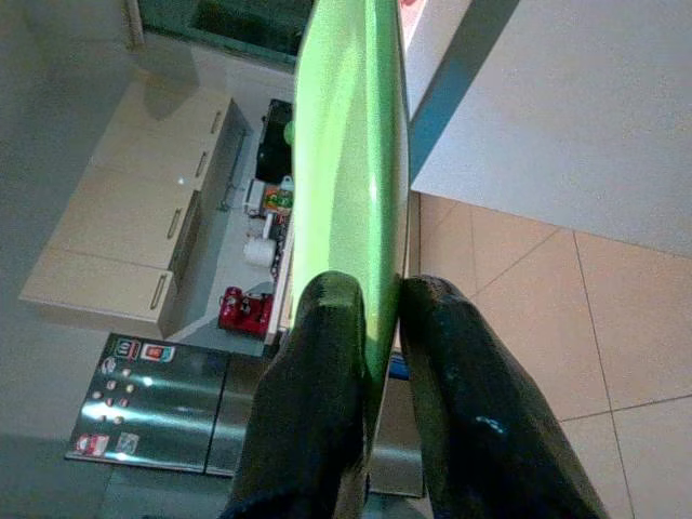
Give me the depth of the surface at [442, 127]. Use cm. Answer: 48.9 cm
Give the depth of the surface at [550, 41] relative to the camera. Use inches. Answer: 15.7 in
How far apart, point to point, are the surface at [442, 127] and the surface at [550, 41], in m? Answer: 0.131 m
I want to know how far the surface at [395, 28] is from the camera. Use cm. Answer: 9.1 cm
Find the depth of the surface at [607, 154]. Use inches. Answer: 20.0 in
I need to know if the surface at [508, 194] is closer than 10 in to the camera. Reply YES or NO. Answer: NO
